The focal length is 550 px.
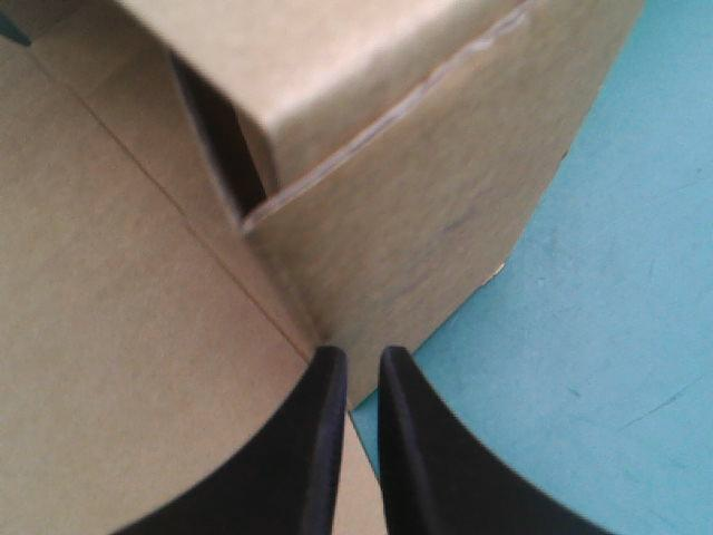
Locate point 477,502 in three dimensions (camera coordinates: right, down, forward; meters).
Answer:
(0.015, 0.031, 0.066)

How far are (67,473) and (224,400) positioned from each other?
0.073 meters

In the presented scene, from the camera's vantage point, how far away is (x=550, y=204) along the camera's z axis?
0.835ft

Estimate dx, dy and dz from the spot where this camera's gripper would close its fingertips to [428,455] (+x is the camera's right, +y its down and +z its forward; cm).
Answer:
(0.9, -0.2, -4.5)

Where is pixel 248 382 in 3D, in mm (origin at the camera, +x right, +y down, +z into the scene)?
(-46, 62, 241)

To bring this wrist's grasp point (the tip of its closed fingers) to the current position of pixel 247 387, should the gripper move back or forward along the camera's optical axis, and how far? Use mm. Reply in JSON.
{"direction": "forward", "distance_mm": 118}

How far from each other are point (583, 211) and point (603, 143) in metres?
0.037

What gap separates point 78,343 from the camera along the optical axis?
0.256m

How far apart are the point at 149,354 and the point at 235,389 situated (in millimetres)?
44

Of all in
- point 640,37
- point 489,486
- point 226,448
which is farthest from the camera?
point 640,37

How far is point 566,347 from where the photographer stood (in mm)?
232

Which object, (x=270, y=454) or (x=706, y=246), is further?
(x=706, y=246)

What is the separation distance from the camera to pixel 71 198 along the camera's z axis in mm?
283

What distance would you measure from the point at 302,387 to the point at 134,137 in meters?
0.235

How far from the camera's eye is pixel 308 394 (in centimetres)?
9.5

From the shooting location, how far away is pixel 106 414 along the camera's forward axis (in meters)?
0.243

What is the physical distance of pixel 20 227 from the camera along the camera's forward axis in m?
0.280

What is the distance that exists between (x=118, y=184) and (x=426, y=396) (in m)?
0.236

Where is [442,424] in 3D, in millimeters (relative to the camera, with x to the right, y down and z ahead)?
(14, 29, 87)

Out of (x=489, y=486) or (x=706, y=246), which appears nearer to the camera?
(x=489, y=486)

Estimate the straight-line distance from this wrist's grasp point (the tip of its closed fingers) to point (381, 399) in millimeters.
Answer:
19

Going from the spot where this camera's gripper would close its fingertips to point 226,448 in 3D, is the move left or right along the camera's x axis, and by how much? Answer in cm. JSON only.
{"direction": "left", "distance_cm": 5.5}

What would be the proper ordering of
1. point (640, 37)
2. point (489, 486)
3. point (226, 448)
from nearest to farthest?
1. point (489, 486)
2. point (226, 448)
3. point (640, 37)

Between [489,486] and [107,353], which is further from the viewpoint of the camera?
[107,353]

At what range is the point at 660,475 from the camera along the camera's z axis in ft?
0.697

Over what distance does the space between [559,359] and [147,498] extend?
180 mm

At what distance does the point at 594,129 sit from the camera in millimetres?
264
